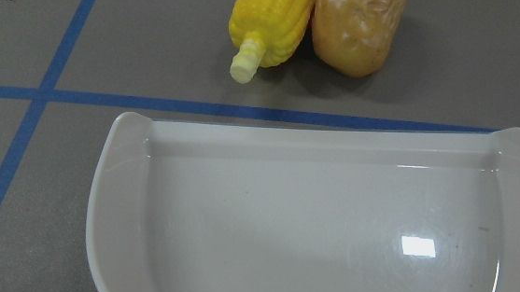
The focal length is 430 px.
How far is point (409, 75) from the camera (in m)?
0.307
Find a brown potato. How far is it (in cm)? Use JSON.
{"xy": [356, 20], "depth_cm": 27.9}
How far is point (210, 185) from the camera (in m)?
0.255
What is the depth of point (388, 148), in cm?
26.8
